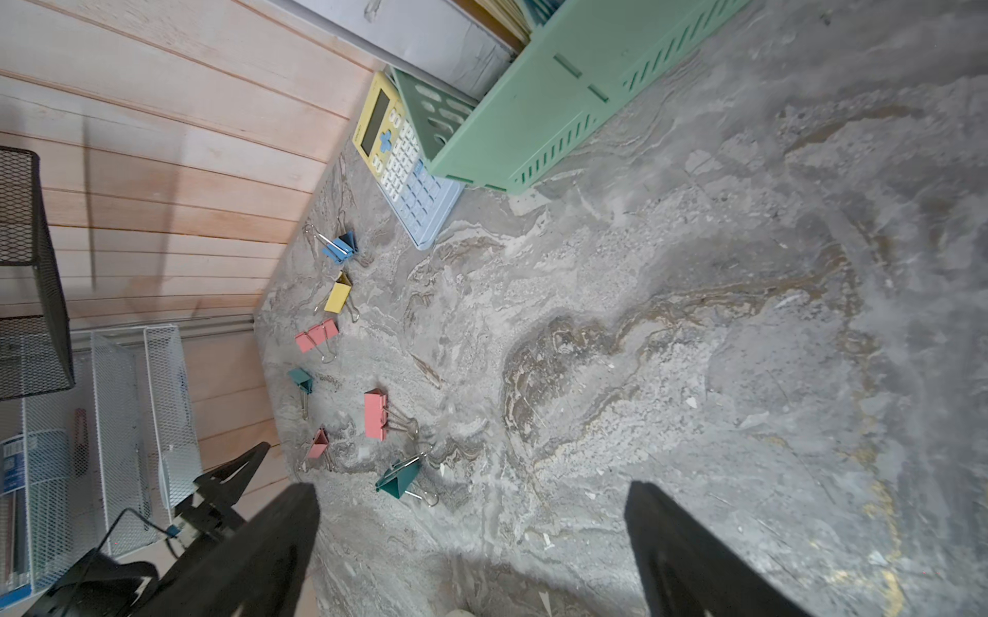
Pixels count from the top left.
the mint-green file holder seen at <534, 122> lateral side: right
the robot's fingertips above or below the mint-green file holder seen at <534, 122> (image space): below
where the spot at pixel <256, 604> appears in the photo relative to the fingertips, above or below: below
